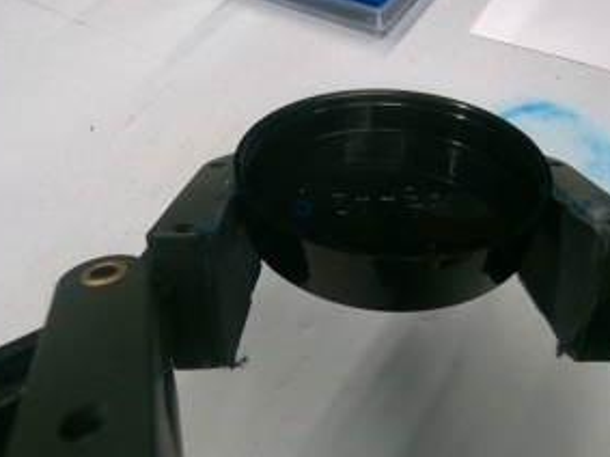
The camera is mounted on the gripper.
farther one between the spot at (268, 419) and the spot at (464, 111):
spot at (268, 419)
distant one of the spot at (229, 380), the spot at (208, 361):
spot at (229, 380)
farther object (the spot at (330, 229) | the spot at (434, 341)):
spot at (434, 341)
